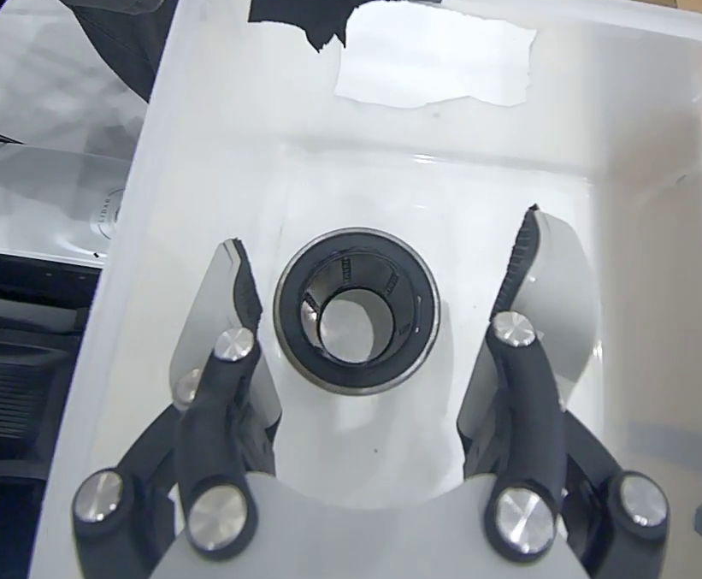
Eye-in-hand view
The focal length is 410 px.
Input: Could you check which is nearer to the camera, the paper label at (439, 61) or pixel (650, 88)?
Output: pixel (650, 88)
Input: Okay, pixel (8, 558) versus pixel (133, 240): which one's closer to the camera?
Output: pixel (133, 240)
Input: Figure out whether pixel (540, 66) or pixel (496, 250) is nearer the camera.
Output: pixel (540, 66)
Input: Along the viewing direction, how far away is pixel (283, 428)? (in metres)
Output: 0.190 m
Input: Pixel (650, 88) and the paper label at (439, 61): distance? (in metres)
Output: 0.093 m
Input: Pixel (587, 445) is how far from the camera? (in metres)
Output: 0.077 m
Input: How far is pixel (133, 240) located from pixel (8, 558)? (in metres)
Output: 0.551 m
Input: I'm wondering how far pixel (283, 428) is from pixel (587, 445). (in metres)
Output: 0.139 m
